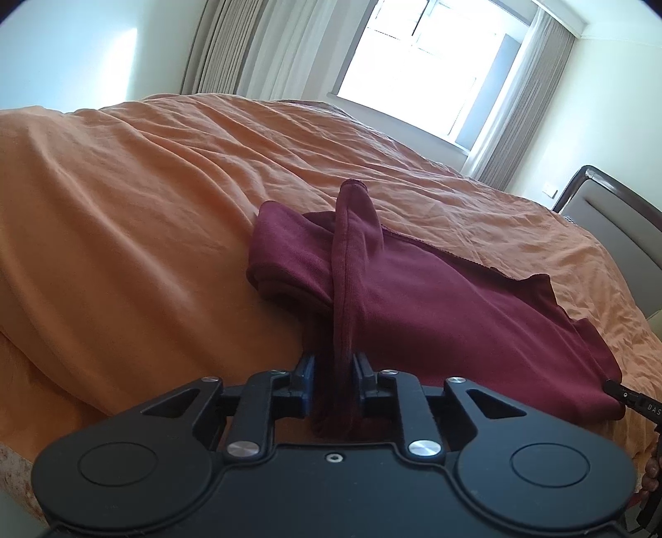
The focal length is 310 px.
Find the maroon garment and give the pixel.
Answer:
(435, 306)

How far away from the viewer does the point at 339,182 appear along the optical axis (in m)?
0.490

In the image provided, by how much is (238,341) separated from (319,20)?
9.331 ft

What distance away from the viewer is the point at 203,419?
0.074 m

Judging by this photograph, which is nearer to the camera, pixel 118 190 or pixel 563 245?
pixel 118 190

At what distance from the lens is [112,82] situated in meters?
1.242

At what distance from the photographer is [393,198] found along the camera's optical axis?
0.501m

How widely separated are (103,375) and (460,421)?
0.619 feet

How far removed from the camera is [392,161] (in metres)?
0.689

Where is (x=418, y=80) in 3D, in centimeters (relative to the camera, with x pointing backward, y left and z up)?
(-275.4, -91.5, 224.2)

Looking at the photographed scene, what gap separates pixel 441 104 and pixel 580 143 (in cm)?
171.4

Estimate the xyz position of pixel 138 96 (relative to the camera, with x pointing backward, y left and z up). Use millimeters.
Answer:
(-1614, 1433, 1389)

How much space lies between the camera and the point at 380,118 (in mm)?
2561

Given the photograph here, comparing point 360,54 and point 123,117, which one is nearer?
point 123,117

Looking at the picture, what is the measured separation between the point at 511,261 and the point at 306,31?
2.607m

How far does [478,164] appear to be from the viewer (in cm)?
255.7

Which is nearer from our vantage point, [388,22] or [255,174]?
[255,174]

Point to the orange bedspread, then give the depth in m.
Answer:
[124, 215], 0.188 m

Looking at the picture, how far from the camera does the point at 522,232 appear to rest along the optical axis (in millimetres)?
716
